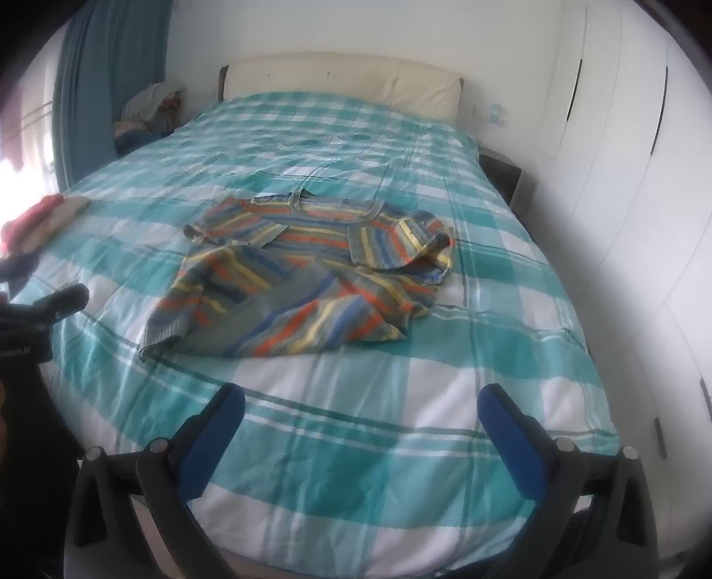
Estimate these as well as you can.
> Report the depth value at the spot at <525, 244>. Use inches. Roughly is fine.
About 19 inches
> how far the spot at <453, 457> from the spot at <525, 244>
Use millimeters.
About 452 millimeters
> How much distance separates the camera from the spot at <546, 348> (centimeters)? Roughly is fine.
About 30 centimeters
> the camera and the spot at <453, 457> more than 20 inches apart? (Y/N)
N
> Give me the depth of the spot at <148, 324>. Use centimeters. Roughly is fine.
About 23 centimeters
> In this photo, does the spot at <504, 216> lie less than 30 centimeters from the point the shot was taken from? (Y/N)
N
